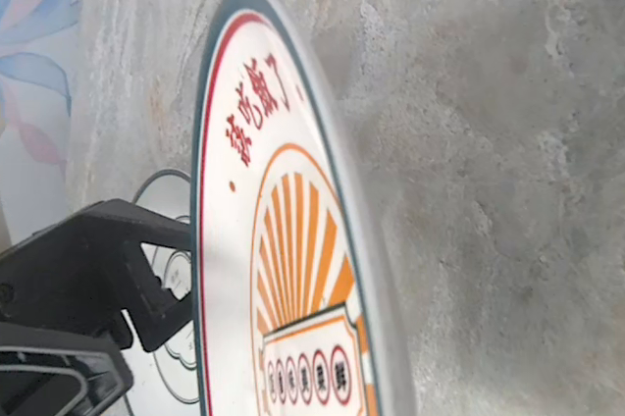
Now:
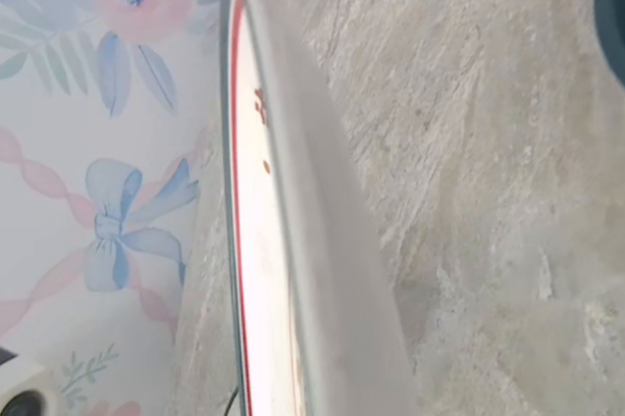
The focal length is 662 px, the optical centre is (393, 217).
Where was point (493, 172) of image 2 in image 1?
out of view
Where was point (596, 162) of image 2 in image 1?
out of view
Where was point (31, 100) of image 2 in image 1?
out of view
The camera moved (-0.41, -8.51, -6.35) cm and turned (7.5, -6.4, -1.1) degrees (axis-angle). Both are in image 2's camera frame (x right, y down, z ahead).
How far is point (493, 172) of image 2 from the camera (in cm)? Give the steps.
Match in image 1: out of view, so can't triangulate
Depth by eye ≈ 37.6 cm
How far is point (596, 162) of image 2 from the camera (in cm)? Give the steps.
Match in image 1: out of view, so can't triangulate
Depth by eye ≈ 32.0 cm
